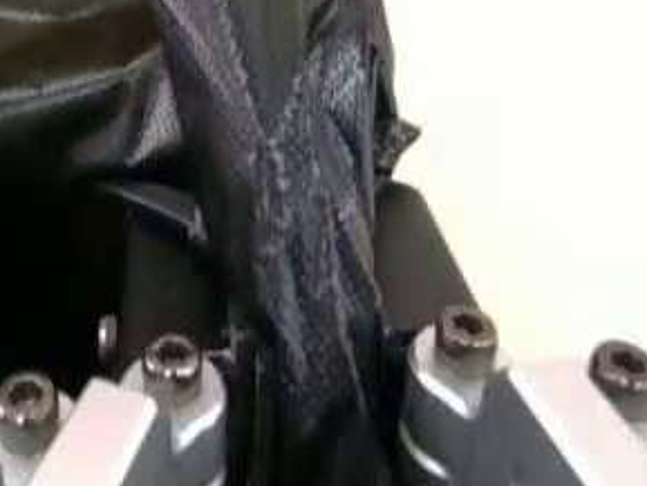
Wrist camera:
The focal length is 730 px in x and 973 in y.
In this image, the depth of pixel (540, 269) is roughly 438 millimetres.
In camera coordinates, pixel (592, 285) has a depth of 443 millimetres.
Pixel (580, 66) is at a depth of 393 millimetres.
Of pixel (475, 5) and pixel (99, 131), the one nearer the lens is pixel (99, 131).
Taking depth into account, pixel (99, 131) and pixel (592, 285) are 374 millimetres apart.
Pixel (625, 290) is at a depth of 444 millimetres.
